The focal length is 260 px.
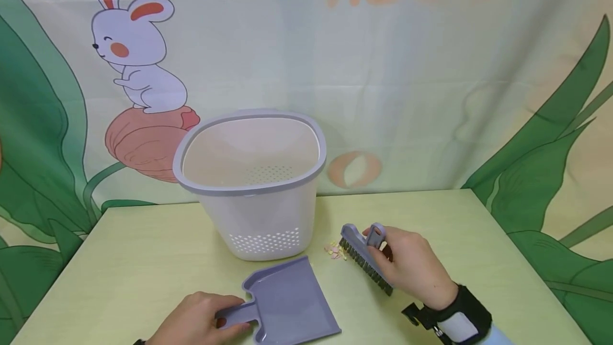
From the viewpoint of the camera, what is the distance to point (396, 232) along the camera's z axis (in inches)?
15.19

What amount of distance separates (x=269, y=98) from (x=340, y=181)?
1.024 ft

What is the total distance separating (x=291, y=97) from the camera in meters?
0.504

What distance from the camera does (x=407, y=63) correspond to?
47.1cm

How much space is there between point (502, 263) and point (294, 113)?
0.556 metres

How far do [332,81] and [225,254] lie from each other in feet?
1.507

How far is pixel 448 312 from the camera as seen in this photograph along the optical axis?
1.056 ft

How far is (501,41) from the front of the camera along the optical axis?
43.6cm

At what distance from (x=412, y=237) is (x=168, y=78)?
503 millimetres

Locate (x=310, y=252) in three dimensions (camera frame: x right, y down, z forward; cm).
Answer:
(-0.7, 20.7, 58.6)

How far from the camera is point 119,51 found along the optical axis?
16.17 inches

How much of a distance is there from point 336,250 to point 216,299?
26.7cm

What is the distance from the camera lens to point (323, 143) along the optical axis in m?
0.439

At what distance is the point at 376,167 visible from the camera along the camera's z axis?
0.665 meters

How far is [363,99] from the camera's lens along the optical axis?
0.519 meters

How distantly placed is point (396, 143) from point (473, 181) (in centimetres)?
28.2

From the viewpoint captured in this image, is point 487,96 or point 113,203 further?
point 113,203

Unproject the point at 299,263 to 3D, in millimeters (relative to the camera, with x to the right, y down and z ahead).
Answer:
(-29, 220, 547)

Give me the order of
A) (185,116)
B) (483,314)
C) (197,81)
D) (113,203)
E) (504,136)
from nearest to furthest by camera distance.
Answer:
1. (483,314)
2. (197,81)
3. (185,116)
4. (504,136)
5. (113,203)

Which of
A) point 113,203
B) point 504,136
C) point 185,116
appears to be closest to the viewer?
point 185,116

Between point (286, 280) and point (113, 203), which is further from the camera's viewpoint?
point (113, 203)

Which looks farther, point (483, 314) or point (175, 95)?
point (175, 95)

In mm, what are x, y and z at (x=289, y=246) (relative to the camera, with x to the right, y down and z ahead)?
(-47, 170, 519)
